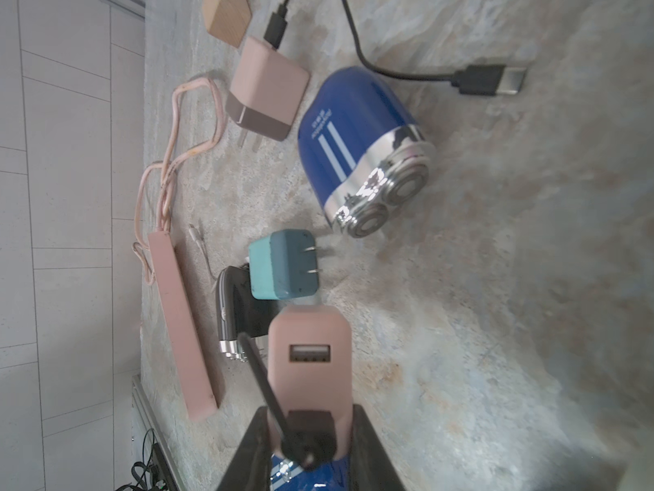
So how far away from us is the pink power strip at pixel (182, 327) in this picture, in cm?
About 31.5 cm.

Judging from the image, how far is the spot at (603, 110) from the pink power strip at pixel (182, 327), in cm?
About 36.6 cm.

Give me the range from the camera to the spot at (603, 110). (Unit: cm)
About 9.7 cm.

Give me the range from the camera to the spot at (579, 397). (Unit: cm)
About 9.9 cm.

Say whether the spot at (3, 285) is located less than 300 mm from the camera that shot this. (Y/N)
N.

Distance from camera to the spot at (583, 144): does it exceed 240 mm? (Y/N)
N.

